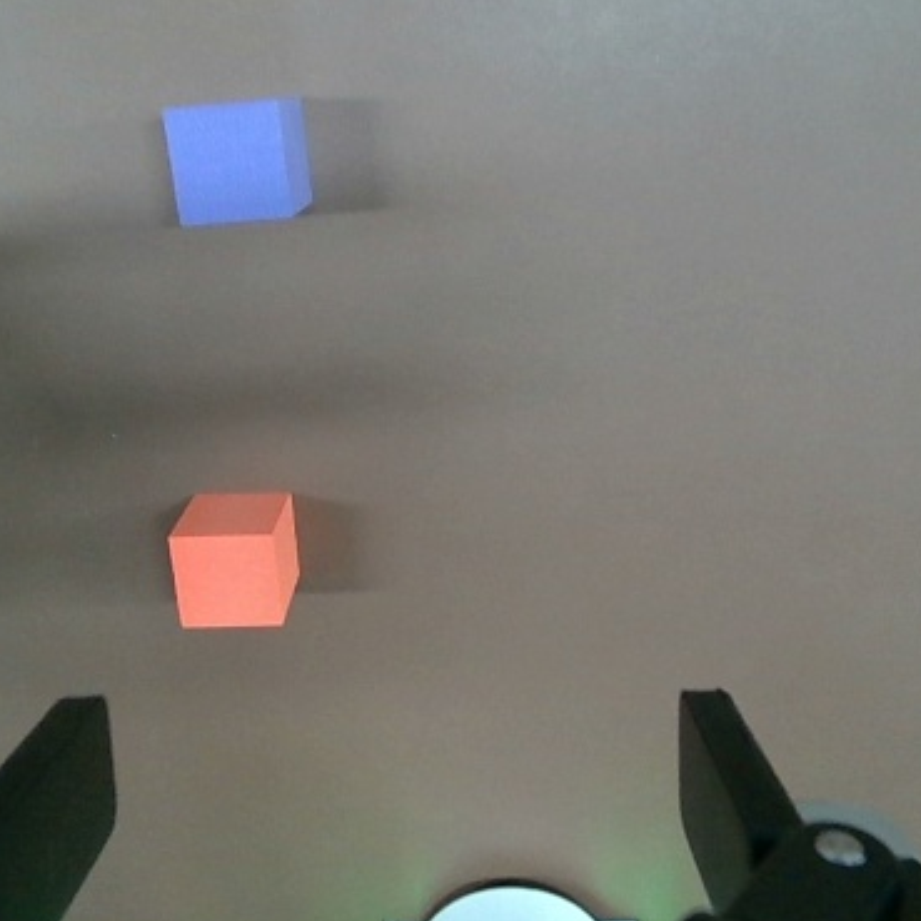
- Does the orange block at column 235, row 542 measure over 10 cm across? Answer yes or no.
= No.
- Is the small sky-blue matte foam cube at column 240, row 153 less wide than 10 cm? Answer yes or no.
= Yes.
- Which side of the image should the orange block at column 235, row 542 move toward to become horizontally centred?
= right
